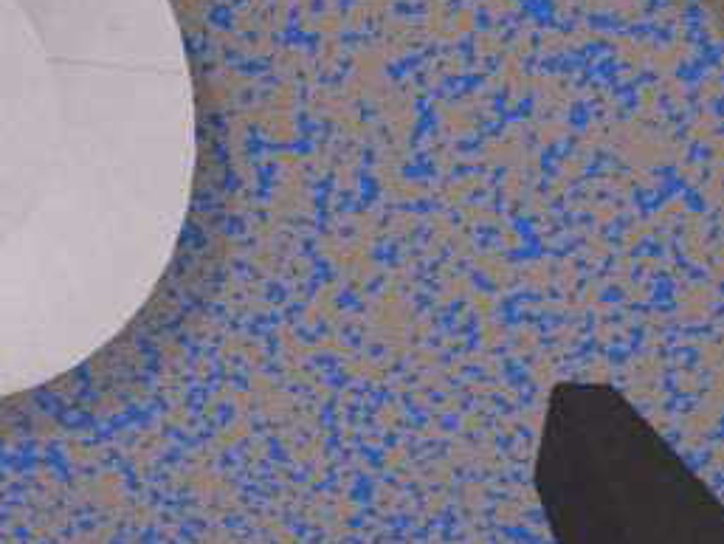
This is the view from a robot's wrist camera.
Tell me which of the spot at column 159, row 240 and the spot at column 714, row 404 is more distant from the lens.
spot at column 714, row 404
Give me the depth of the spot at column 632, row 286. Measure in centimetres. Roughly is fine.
23
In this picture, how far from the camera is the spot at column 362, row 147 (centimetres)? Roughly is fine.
21
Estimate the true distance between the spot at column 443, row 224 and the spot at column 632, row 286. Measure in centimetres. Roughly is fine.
5
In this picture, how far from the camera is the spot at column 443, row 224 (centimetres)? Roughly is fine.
22
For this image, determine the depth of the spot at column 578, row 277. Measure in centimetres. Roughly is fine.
23
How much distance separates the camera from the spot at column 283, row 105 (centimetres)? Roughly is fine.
20
